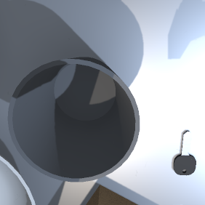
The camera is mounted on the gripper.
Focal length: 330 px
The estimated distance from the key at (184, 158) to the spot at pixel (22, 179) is 148 mm.
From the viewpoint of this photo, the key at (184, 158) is 308 mm away.
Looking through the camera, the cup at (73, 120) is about 297 mm away.
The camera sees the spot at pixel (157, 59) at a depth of 285 mm.
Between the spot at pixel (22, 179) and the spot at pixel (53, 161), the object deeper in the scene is the spot at pixel (22, 179).
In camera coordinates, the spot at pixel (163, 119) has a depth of 301 mm.
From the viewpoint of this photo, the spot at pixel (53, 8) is 277 mm away.
